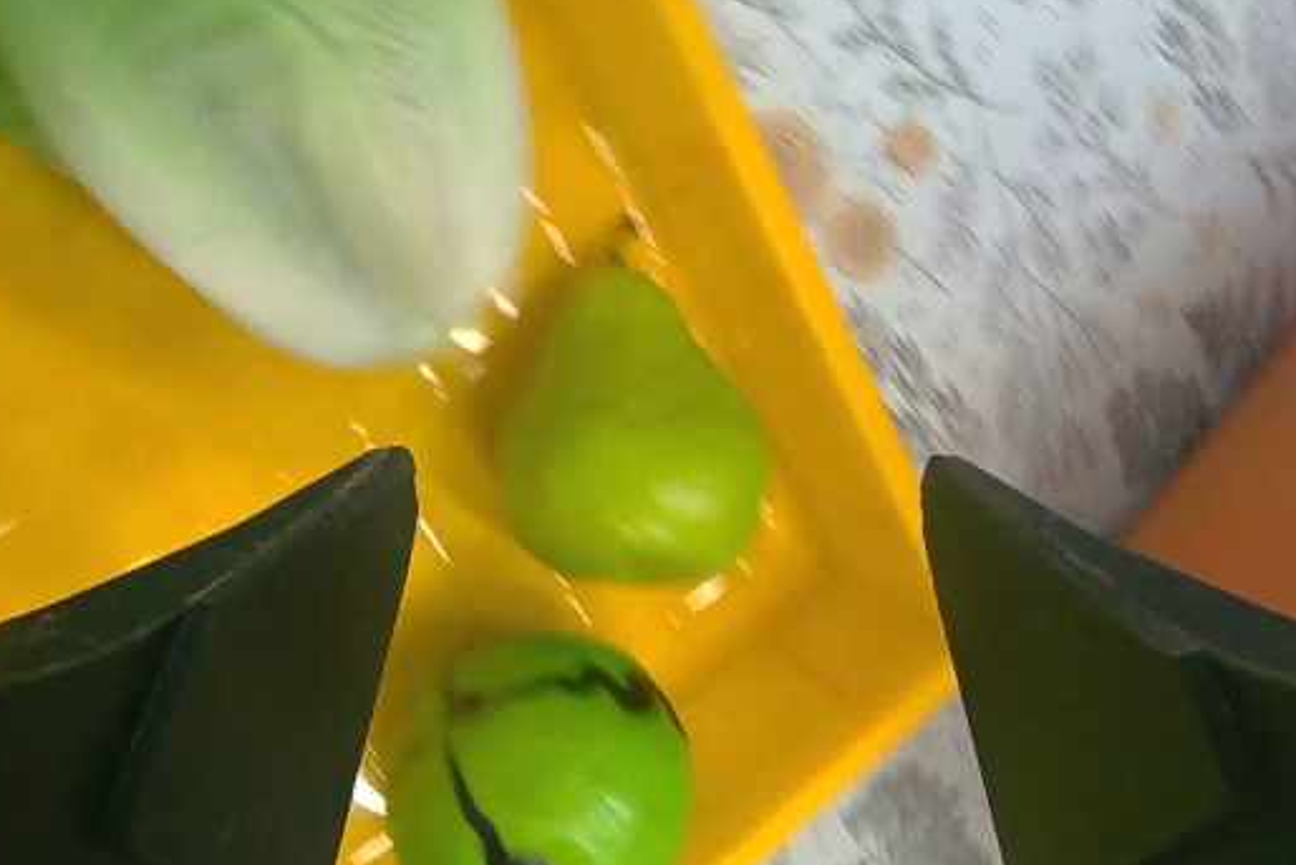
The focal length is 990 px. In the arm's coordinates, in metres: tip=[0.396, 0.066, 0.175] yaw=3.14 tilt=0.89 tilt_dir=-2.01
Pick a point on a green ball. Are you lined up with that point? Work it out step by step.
Green ball: at (540, 800)
Spot straight below the gripper: (426, 375)
Error right in the image ≈ 0.008 m
Error up in the image ≈ -0.095 m
Image right, in the arm's axes = (cos(yaw), sin(yaw)) = (cos(3.14), sin(3.14)) = (-1.000, 0.002)
Image up, in the arm's axes = (-sin(yaw), cos(yaw)) = (-0.002, -1.000)
Move = error right × image right + error up × image up = 0.008 × (-1.000, 0.002) + (-0.095) × (-0.002, -1.000) = (-0.008, 0.095) m
Goal = tip + move = (0.396, 0.066) + (-0.008, 0.095) = (0.388, 0.161) m
Distance to move = √((-0.008)² + 0.095²) = 0.095 m
Lined up (within 0.02 m)? 0.095 ≥ 0.02, so no
